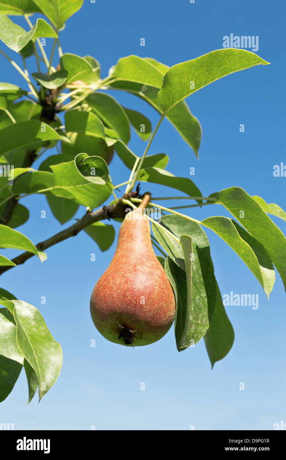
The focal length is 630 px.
Camera distance of the pear at x=133, y=288? Use cm. Round it. Tell me briefly.
=> 42 centimetres.
Planning a pinch grasp on the pear at x=133, y=288: how wide is it? Use cm. Round it. Tell me briefly.
=> Looks like 5 centimetres.
I'd like the distance from the camera to the broad green leaf at x=194, y=281. Use cm. Round it. Answer in a sentence.
=> It's about 46 centimetres away.
Along whichever side is longest, how long is the pear at x=133, y=288? Use cm. Round it. Tell me briefly.
=> Around 10 centimetres long.
how far away is the broad green leaf at x=194, y=281 from the pear at x=133, y=288
Use cm. Round it. Answer in a sentence.
=> The distance is about 6 centimetres.
